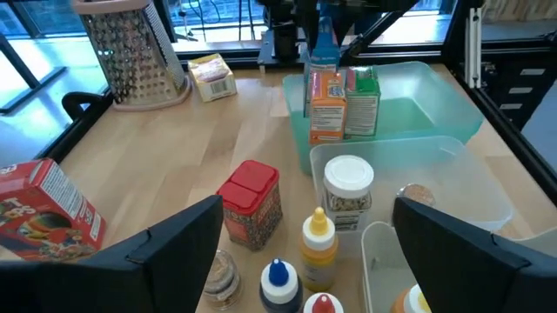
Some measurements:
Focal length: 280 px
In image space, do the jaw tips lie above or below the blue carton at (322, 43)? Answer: below
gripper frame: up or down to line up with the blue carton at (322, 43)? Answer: up
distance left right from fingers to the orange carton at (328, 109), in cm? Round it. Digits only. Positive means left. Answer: -4
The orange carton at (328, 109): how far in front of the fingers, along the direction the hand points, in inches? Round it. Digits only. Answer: 9
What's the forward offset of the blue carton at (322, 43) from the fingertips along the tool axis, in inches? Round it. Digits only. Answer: 12
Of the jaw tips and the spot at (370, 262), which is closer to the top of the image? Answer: the jaw tips
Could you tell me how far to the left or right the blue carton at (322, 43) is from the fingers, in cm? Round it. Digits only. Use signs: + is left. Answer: -4
